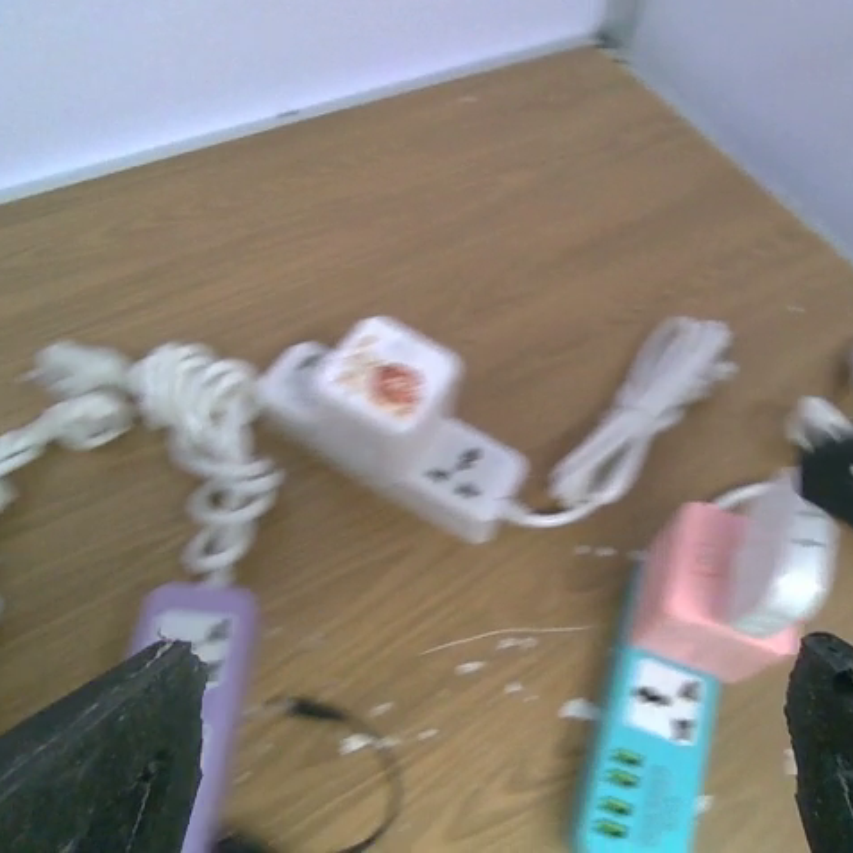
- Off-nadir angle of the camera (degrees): 32
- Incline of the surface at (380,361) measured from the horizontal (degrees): 2
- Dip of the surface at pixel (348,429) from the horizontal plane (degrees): 86
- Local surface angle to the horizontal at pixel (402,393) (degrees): 3
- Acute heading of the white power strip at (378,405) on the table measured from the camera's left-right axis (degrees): 9
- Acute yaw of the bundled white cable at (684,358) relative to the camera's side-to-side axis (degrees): 46
